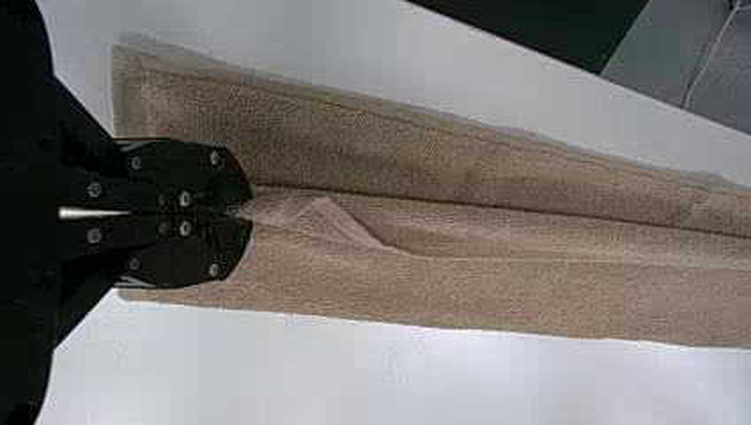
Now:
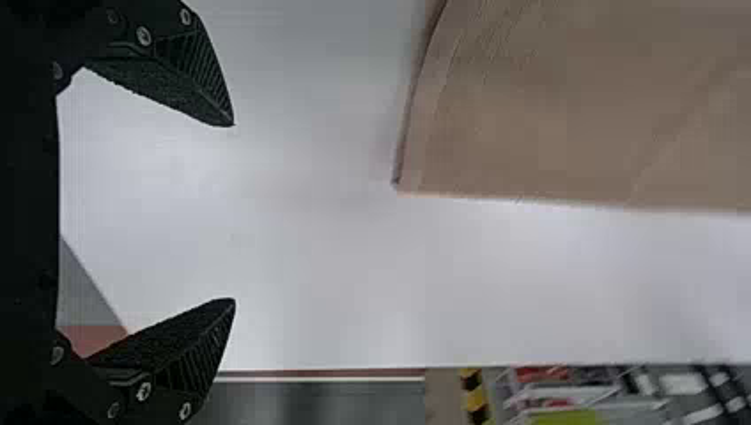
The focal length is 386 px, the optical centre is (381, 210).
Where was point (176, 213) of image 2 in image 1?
out of view
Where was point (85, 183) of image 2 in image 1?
out of view
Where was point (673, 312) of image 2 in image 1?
out of view
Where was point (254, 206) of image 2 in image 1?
out of view
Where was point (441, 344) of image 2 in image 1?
out of view
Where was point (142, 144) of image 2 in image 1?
out of view
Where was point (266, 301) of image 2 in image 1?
out of view
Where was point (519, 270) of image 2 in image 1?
[334, 385]
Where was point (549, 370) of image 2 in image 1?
out of view
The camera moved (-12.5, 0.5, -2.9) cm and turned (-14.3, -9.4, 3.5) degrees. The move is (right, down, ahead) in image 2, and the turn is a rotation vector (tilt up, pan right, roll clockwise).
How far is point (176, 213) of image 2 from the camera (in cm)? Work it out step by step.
Match in image 1: out of view, so can't triangulate
Depth ≈ 30.2 cm
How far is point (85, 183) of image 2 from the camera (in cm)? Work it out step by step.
Match in image 1: out of view, so can't triangulate
Depth ≈ 27.1 cm
